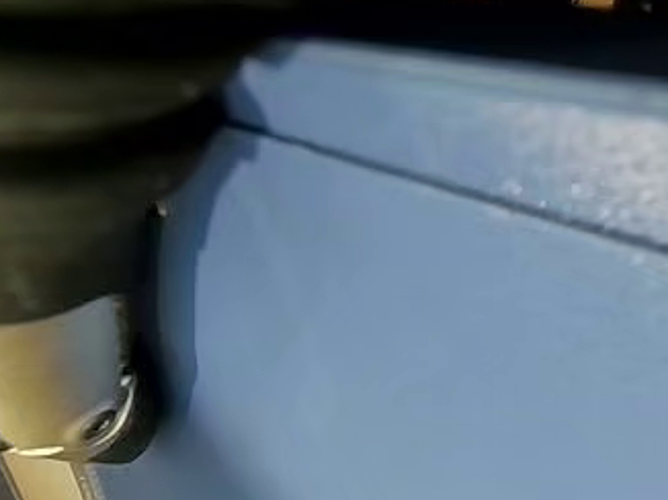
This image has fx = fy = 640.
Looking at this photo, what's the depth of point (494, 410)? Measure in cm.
Around 5.9cm.
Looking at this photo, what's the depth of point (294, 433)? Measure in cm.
Around 8.2cm.
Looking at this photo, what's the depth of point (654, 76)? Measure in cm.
Around 4.1cm.
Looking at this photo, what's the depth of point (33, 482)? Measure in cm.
Around 15.4cm.
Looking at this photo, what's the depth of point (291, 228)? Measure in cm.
Around 6.9cm.
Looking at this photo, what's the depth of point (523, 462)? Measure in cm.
Around 5.9cm.
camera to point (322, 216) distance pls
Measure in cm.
Around 6.5cm.
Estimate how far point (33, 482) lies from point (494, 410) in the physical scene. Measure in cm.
Around 13.2cm.
